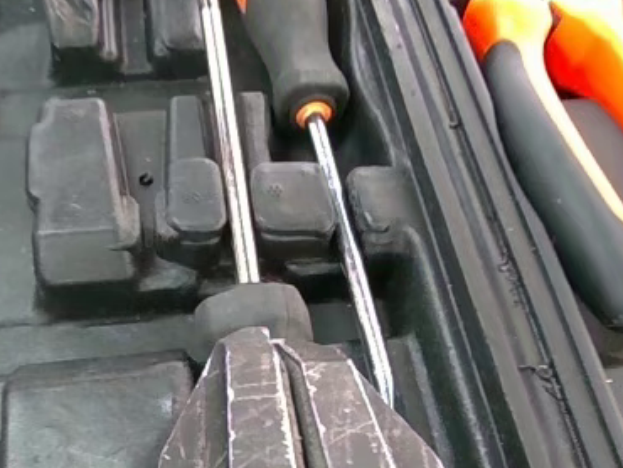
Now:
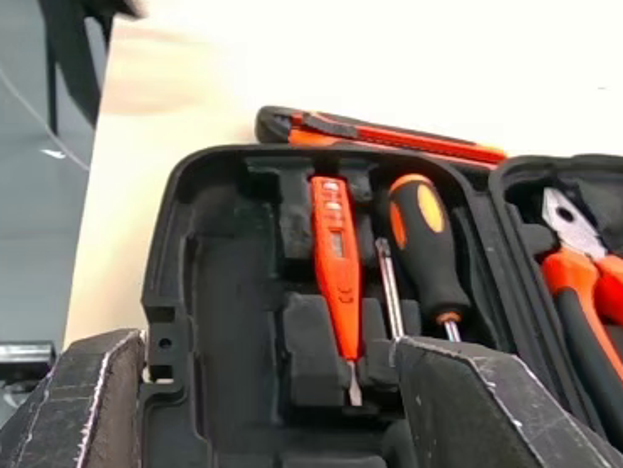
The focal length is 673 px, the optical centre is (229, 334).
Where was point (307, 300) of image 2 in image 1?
[73, 108]
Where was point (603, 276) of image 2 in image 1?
[561, 21]
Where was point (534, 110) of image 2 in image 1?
out of view
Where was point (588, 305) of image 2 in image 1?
[537, 69]
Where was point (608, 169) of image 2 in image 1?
out of view
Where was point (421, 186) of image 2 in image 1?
out of view
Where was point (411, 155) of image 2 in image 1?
out of view
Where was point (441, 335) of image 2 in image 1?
[304, 144]
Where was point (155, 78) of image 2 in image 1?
out of view
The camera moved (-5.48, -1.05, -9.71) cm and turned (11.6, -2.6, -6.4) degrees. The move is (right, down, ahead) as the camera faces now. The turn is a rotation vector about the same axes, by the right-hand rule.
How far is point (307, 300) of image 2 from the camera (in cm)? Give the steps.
Same point in image 1: (73, 108)
Lens distortion: small
Without the rotation = (73, 108) rotated by (-11.6, 2.6, 6.4) degrees = (129, 240)
Disparity in x = 129 - 307 = -178 px
Pixels from centre = 129 - 229 = -100 px
Depth = (focal length * move right - pixels from centre * move ahead) / disparity = (673 * (-5.48) - (-100) * (-9.71)) / (-178) = (-3688.04 - 971) / (-178) = -4659.04 / (-178) = 26.2 cm
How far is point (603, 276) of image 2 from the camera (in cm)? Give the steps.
Same point in image 1: (561, 21)
Lens distortion: small
Without the rotation = (561, 21) rotated by (-11.6, 2.6, 6.4) degrees = (601, 207)
Disparity in y = 207 - 276 = -69 px
Pixels from centre = 207 - 334 = -127 px
Depth = (focal length * move down - pixels from centre * move ahead) / disparity = (673 * (-1.05) - (-127) * (-9.71)) / (-69) = (-706.65 - 1233.17) / (-69) = -1939.82 / (-69) = 28.1 cm
